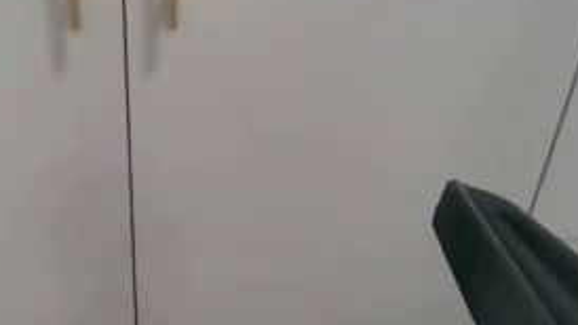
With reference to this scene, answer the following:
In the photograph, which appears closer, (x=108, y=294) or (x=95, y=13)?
(x=95, y=13)

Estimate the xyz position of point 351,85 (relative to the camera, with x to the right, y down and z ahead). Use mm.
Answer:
(50, -67, 647)

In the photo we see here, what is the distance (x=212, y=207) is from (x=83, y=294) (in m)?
0.173

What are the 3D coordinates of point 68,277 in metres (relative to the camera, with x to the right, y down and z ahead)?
(-0.232, 0.119, 0.689)

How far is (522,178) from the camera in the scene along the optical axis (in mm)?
737

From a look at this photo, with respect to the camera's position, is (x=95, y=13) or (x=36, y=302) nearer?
(x=95, y=13)

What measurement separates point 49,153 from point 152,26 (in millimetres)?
152

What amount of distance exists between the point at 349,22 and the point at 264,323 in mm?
347

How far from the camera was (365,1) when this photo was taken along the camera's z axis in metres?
0.610

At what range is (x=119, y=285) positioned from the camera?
2.328 feet

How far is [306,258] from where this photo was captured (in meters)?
0.740

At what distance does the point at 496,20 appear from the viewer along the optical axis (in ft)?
2.114

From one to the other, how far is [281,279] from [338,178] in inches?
5.21

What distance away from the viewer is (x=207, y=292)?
28.99 inches

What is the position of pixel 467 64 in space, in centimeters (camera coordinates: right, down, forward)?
(14.8, -8.3, 66.0)

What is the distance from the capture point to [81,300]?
0.709 metres

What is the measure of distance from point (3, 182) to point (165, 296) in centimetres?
21.8

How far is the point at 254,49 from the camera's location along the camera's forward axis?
609 millimetres

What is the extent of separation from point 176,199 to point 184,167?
0.120 ft

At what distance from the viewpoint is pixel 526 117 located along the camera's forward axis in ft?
2.302
